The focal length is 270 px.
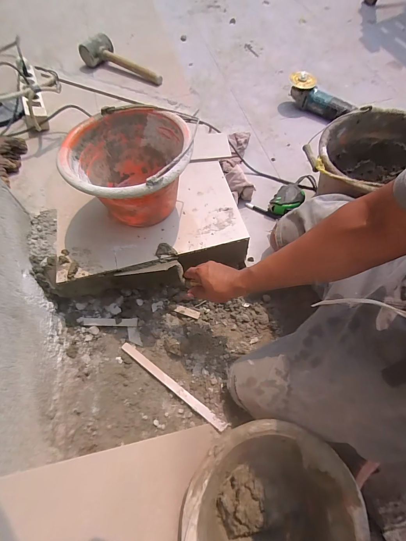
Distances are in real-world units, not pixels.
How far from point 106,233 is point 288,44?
1198 millimetres

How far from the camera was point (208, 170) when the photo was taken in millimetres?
705

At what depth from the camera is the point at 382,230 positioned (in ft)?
1.056

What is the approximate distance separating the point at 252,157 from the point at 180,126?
37.9 cm

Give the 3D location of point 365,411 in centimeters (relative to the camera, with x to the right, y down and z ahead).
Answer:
(22.8, 19.8, 37.9)

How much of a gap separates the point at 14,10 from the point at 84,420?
58.02 inches

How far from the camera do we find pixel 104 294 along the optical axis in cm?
65.9

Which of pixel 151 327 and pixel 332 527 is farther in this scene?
pixel 151 327

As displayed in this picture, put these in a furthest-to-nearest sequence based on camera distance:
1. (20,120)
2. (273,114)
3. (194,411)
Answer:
1. (273,114)
2. (20,120)
3. (194,411)

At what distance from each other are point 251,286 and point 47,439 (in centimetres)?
46.1

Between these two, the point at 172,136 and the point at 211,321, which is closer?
the point at 172,136

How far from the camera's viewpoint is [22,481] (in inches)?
10.24

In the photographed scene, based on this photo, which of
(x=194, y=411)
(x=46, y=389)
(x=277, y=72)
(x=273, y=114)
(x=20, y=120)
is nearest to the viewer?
(x=46, y=389)

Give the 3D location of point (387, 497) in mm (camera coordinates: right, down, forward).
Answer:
(310, 382, 455)

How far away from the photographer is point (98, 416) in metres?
0.575

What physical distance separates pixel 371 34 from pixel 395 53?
0.535 feet

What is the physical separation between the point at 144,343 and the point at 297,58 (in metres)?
1.256

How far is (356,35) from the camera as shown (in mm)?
1202

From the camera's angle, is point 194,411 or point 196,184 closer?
point 194,411

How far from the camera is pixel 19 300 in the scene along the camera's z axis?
1.691 feet

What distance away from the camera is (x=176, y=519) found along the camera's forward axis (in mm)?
408

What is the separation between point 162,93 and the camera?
84.2 centimetres

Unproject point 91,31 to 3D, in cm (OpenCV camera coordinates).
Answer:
(-43.9, -93.9, 106.7)
